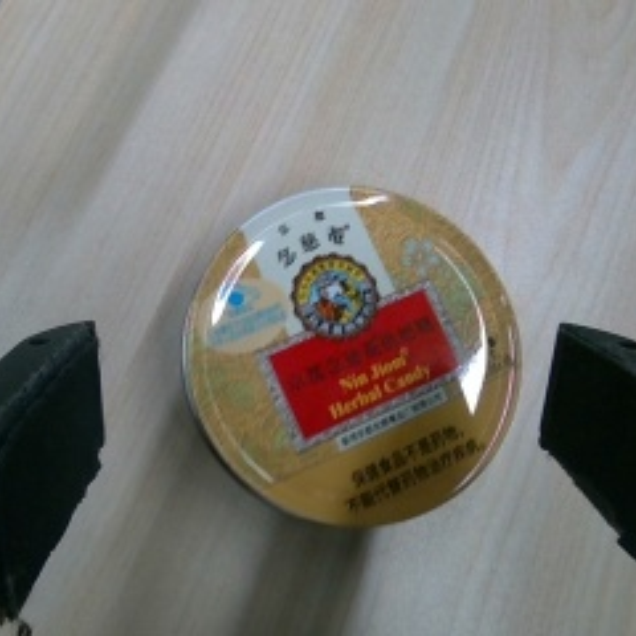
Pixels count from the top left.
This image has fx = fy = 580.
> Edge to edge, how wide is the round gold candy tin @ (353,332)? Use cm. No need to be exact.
I'd put it at 7 centimetres.
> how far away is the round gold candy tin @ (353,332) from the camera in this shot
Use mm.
Roughly 118 millimetres from the viewpoint.
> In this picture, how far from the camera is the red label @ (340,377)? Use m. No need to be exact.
Approximately 0.12 metres.
